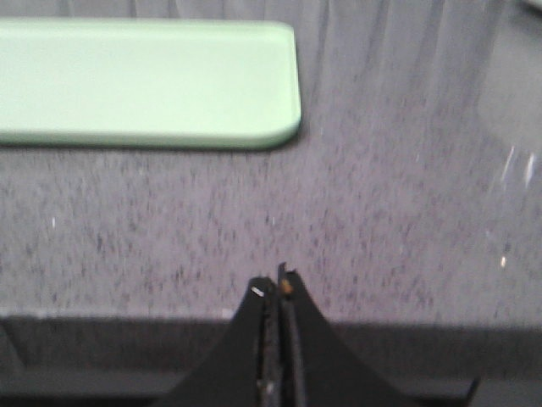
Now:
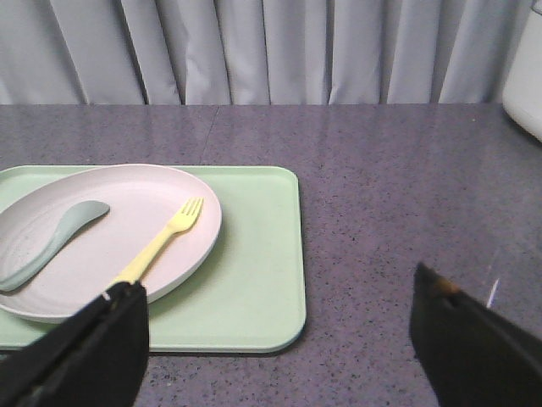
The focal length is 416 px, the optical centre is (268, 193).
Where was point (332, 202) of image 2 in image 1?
[332, 53]
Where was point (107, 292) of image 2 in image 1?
on the gripper
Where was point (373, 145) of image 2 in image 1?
[378, 20]
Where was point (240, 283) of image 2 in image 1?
[226, 100]
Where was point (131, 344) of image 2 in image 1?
on the gripper
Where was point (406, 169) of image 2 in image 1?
[413, 35]
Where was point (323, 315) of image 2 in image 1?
[320, 123]
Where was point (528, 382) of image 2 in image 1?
on the gripper
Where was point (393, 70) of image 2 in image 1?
out of view
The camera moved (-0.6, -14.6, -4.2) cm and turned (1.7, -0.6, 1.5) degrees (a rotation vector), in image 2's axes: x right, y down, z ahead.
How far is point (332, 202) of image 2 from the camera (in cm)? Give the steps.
Same point in image 1: (332, 53)
Lens distortion: small
Corrected for the turn = (332, 53) rotated by (-1.7, 0.6, -1.5) degrees = (332, 65)
Parallax in y = 65 - 202 = -137 px
Pixels from centre = 65 - 193 = -128 px
Depth = (focal length × move down - pixels from centre × move ahead) / parallax = (416 × (-14.6) - (-128) × (-4.2)) / (-137) = (-6073.6 - 537.6) / (-137) = -6611.2 / (-137) = 48.3 cm
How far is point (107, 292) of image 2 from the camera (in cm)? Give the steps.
Same point in image 1: it moves with the camera, so can't triangulate
Depth ≈ 10.6 cm
